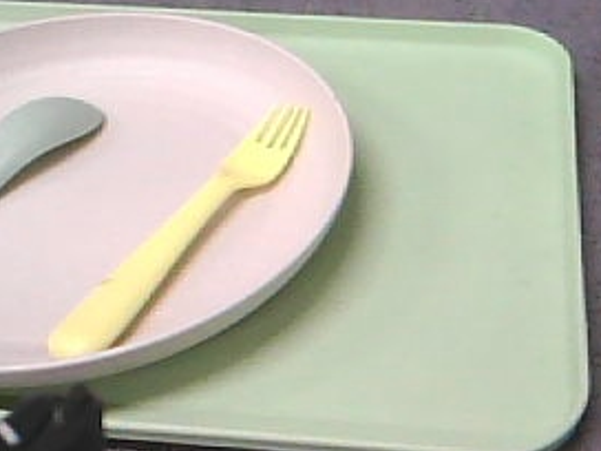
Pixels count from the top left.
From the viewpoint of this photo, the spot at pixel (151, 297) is 418mm away.
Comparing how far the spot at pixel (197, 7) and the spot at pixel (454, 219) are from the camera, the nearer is the spot at pixel (454, 219).
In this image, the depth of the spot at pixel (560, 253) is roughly 424mm.
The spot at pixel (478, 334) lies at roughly 395mm from the camera.
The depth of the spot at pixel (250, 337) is 402mm.
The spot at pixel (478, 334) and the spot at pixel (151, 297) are 124mm apart.
